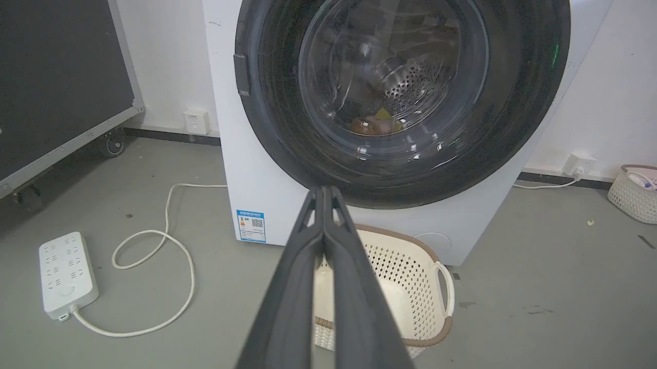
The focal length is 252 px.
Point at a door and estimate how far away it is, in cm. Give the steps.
Location: (519, 102)
Edges: (243, 103), (550, 103)
Span in the image = 550 - 243 = 307 px
Actual span ≈ 49.1 cm
Depth = focal length × actual span / span in the image = 252 × 49.1 / 307 = 40.3 cm
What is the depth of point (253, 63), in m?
0.40
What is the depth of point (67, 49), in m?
0.73
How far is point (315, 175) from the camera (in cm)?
49.5
